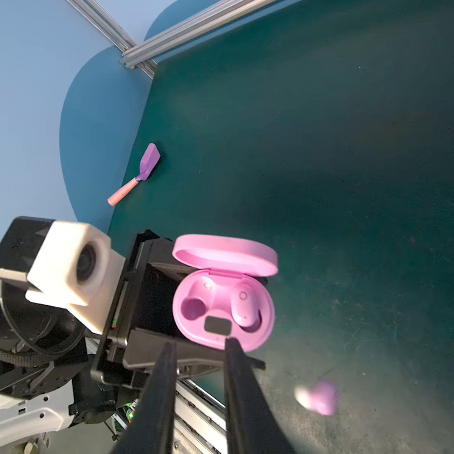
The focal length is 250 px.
The loose earbud at <317, 396> — how long is it? approximately 4.9 cm
For the log: distance between the loose earbud at <317, 396> and the open case at <223, 307>? approximately 29.2 cm
Depth check: which is nearer the camera, the open case at <223, 307> or the loose earbud at <317, 396>? the open case
